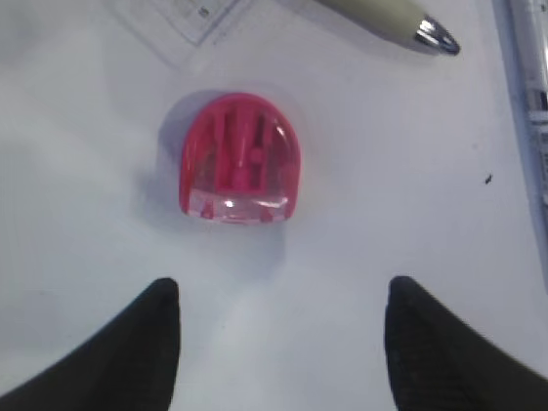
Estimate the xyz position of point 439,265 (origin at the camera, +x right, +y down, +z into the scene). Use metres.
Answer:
(0.060, 0.022, 0.176)

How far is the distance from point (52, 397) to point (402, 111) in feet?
0.422

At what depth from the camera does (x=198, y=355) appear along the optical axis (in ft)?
0.590

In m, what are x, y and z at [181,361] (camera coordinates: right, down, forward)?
(-0.034, 0.057, 0.180)

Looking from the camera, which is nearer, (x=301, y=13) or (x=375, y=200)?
(x=301, y=13)

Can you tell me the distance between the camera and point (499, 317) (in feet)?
0.608

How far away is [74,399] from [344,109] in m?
0.116

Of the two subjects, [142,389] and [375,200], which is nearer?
[142,389]

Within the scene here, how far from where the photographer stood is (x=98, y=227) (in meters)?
0.162

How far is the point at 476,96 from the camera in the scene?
0.521 ft

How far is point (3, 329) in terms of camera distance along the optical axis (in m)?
0.171

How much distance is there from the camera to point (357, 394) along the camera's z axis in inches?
7.50

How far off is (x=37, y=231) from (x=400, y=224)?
0.123 metres

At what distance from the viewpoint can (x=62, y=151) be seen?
15.4cm

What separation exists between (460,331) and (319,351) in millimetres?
98

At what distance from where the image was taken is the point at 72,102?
149mm

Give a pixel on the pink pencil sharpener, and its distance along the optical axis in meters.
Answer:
(240, 159), 0.143 meters
